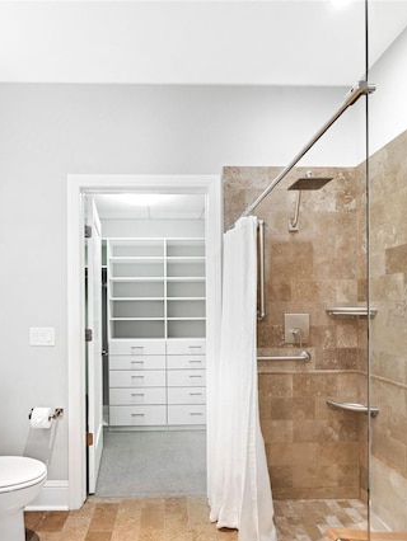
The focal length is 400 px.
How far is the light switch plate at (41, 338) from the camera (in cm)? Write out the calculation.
Edge pixels: (28, 337), (55, 337)
True span ~ 16.7 cm
Span in pixels = 55 - 28 = 27 px
Distance = focal length * true span / span in pixels = 400 * 16.7 / 27 = 247.4 cm
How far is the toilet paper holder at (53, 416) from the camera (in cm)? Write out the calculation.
Edge pixels: (28, 413), (63, 414)
True span ~ 21.6 cm
Span in pixels = sqrt((63 - 28)**2 + (414 - 413)**2) = 35 px
Distance = focal length * true span / span in pixels = 400 * 21.6 / 35 = 246.9 cm
